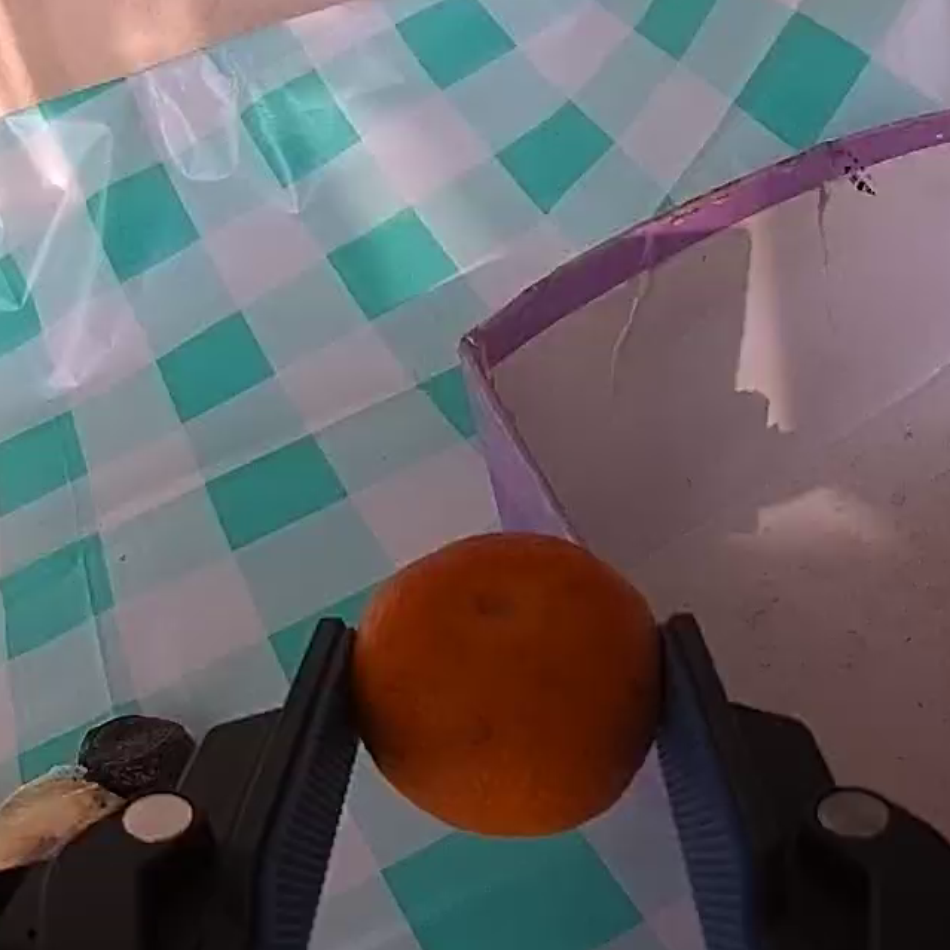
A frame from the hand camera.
**I need the width of the small orange @ 510,665. Measure in m.**
Approximately 0.037 m.

**Which is closest to the camera between the small orange @ 510,665 and the green-and-white checkered plastic cloth @ 48,437?**
It looks like the small orange is nearer.

